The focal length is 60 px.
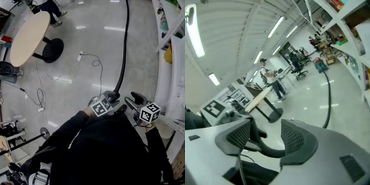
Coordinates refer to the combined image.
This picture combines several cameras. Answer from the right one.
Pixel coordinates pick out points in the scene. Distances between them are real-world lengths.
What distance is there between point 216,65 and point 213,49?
2.942ft

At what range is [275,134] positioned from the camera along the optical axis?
125.8cm

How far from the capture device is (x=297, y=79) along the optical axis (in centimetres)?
305.5

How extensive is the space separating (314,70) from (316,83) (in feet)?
4.00

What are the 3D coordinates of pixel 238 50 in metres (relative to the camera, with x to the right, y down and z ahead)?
(-1.808, -2.067, 2.209)

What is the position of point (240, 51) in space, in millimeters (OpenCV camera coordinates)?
(-1741, -2015, 2307)

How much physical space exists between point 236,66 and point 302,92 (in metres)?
3.99

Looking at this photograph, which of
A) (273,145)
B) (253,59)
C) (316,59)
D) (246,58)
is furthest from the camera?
(253,59)

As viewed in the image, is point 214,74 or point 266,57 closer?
point 214,74

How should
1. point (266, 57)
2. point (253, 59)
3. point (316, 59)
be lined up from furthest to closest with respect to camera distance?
1. point (266, 57)
2. point (253, 59)
3. point (316, 59)

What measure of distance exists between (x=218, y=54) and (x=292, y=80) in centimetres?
383.6

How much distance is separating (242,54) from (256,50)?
1.50 metres

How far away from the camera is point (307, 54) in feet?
11.70

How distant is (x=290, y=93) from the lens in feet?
8.13

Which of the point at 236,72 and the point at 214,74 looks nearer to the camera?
the point at 214,74

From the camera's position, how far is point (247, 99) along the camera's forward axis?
14.297 ft

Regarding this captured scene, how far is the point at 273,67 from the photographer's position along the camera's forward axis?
5350mm

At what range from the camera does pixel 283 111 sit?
6.048 ft

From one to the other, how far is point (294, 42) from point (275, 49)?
2.42 metres

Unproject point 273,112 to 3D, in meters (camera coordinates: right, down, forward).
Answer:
(-0.133, 0.711, 2.148)

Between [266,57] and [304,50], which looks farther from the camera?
[266,57]

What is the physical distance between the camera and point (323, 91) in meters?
1.33

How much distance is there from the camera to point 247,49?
270.8 cm
